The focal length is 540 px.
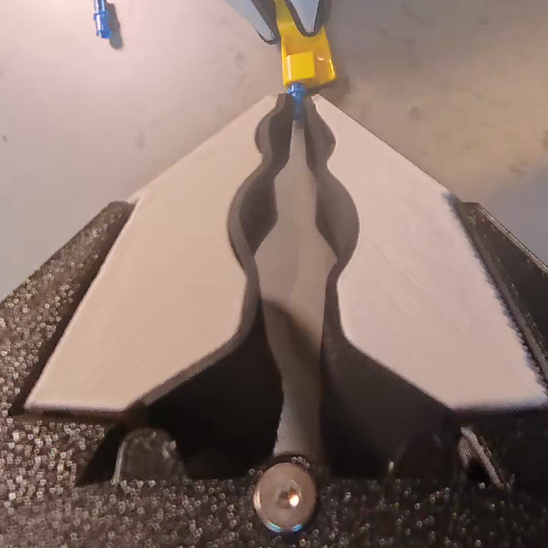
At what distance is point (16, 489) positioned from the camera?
0.210ft

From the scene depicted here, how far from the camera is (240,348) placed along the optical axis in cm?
7.5

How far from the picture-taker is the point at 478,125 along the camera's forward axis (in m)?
0.134

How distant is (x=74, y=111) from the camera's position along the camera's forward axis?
0.176 metres

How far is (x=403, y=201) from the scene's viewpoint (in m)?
0.095

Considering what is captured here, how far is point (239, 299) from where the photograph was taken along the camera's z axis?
0.081 m

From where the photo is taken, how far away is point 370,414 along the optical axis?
0.078 m

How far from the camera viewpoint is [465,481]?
0.064 meters

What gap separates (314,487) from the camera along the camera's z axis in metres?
0.060
